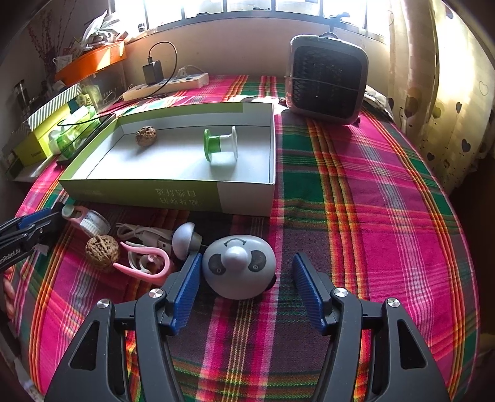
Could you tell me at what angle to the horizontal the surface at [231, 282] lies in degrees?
approximately 42°
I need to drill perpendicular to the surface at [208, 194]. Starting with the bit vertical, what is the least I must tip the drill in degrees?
approximately 90°
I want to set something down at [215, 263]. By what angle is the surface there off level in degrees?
approximately 30°
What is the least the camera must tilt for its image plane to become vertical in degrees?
approximately 50°
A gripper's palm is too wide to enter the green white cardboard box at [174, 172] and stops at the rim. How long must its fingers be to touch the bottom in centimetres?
approximately 3.5 centimeters
